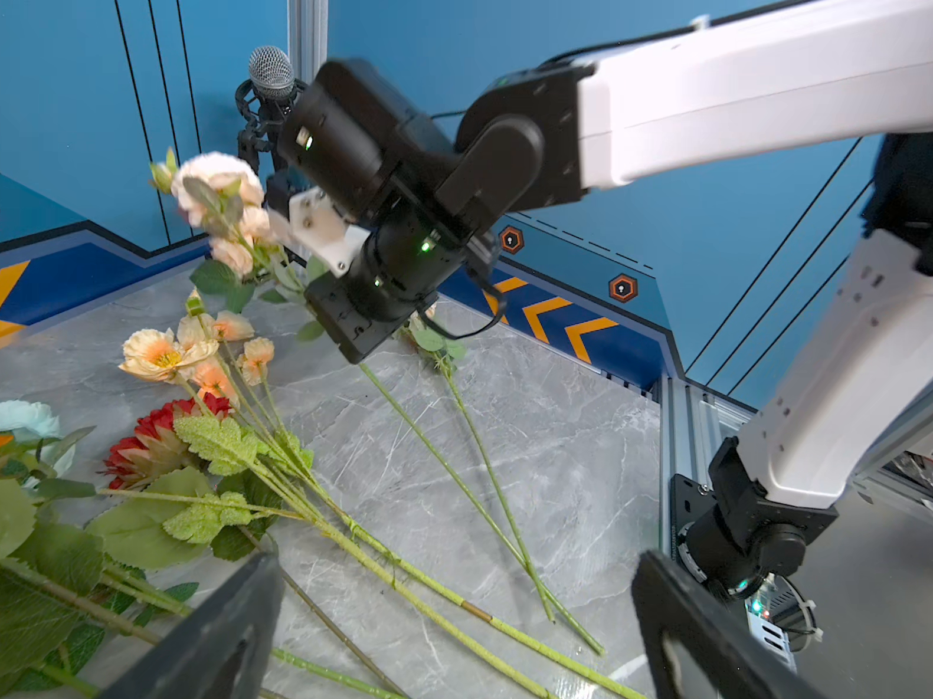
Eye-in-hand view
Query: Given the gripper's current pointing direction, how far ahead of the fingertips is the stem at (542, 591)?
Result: approximately 162 mm
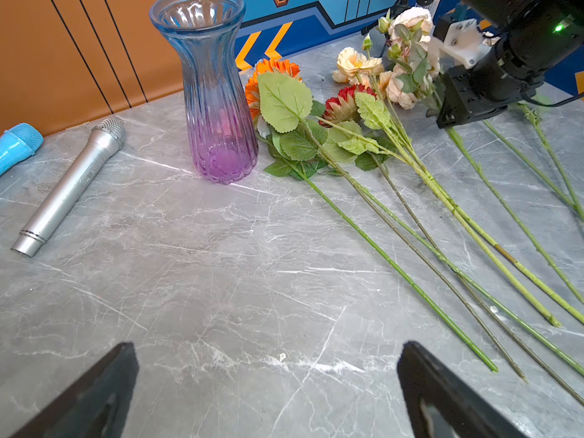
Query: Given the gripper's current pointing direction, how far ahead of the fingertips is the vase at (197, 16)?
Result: approximately 310 mm
